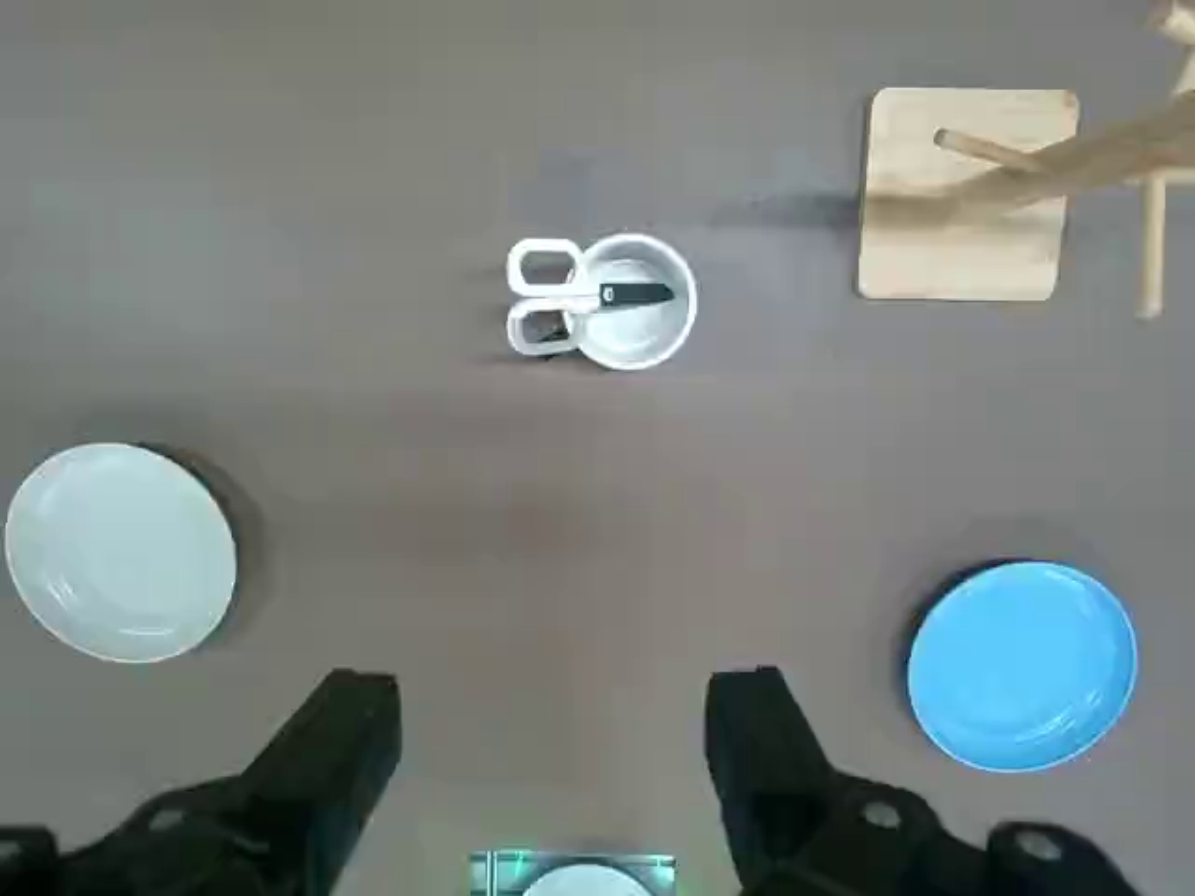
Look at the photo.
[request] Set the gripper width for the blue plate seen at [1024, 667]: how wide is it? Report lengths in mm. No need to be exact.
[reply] Around 200 mm across.
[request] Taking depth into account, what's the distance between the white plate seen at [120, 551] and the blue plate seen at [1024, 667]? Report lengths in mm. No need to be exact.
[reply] ~816 mm
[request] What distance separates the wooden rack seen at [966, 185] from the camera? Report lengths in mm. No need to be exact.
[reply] It's roughly 561 mm from the lens.
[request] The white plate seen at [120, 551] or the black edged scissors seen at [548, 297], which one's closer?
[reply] The black edged scissors sits closer.
